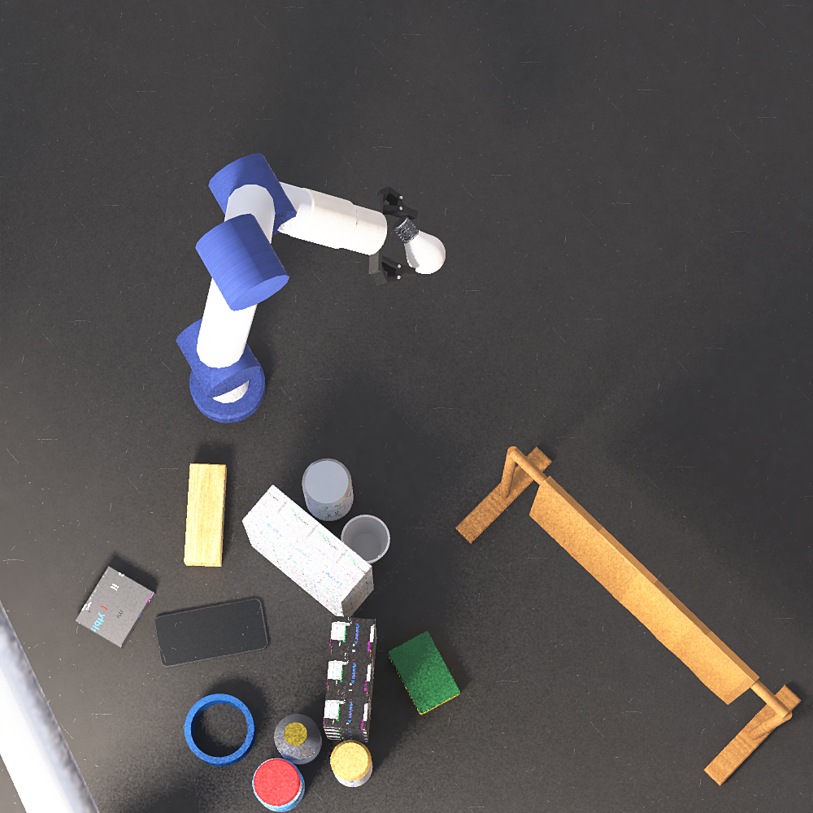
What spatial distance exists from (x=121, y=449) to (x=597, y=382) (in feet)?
2.191

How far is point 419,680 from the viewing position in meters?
3.389

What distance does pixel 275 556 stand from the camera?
3.337m

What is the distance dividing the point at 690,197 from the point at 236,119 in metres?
0.655

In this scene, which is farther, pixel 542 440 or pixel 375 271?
pixel 542 440

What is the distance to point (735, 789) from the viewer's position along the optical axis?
11.104 ft

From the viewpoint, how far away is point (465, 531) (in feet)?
11.308

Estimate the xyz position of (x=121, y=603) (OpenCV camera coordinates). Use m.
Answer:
(-0.386, 0.267, 3.409)

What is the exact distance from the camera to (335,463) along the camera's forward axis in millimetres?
3354

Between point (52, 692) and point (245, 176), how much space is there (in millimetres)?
784

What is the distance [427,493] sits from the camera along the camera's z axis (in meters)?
3.470

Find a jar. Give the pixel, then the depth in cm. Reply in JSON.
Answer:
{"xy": [278, 784], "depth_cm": 327.1}

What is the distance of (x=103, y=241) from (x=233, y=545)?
18.61 inches

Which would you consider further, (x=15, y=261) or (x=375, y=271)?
(x=15, y=261)

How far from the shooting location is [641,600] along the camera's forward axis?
10.481 ft

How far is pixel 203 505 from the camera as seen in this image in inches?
135.11

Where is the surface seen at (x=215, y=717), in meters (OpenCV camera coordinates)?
(-0.259, 0.421, 3.405)

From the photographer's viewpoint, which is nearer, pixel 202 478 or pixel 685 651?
pixel 685 651
